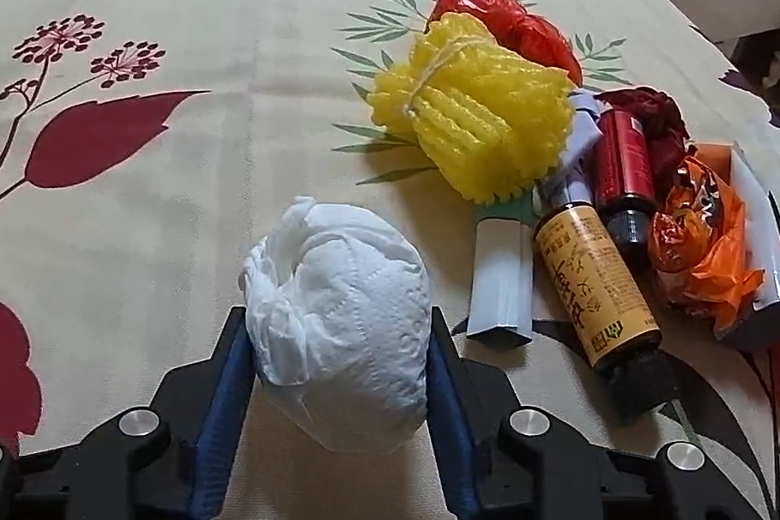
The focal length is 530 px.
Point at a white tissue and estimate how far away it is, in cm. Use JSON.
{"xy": [337, 291], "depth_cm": 10.0}
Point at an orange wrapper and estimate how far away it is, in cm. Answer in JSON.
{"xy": [704, 275], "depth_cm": 13.0}
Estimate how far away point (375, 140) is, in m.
0.211
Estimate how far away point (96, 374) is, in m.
0.138
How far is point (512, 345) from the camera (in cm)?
14.9
